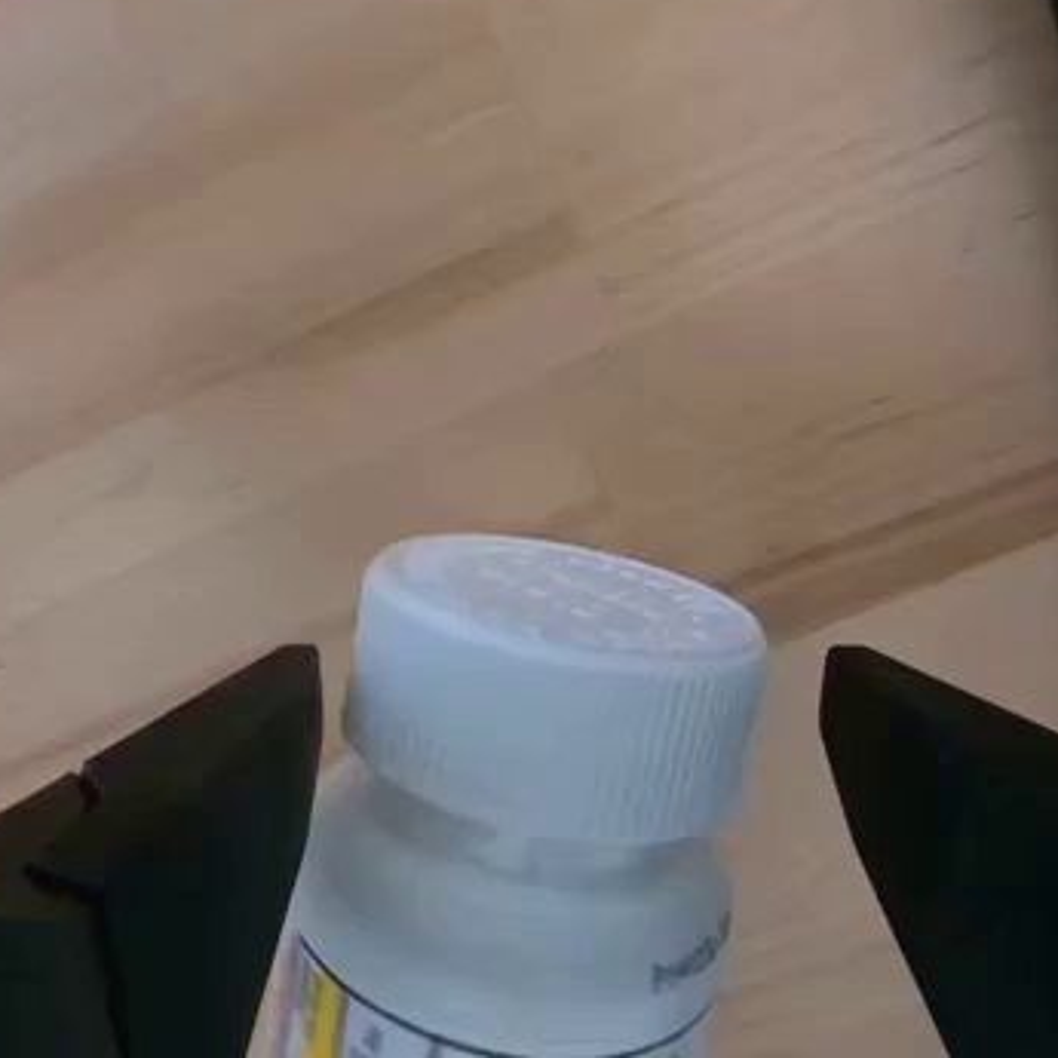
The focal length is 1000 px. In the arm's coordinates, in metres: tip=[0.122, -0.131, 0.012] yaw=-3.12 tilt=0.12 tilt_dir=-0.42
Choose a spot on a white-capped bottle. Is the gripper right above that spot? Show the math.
White-capped bottle: at (544, 734)
Where the gripper would land: (585, 684)
Error right in the picture ≈ -0.003 m
Error up in the picture ≈ 0.003 m
Picture right, in the arm's axes = (cos(yaw), sin(yaw)) = (cos(-3.12), sin(-3.12)) = (-1.000, -0.022)
Picture up, in the arm's axes = (-sin(yaw), cos(yaw)) = (0.022, -1.000)
Move = error right × picture right + error up × picture up = -0.003 × (-1.000, -0.022) + 0.003 × (0.022, -1.000) = (0.003, -0.003) m
New position = tip + move = (0.122, -0.131) + (0.003, -0.003) = (0.125, -0.134) m
Length of the move = √(0.003² + (-0.003)²) = 0.004 m
Lined up (within 0.02 m)? 0.004 < 0.02, so yes
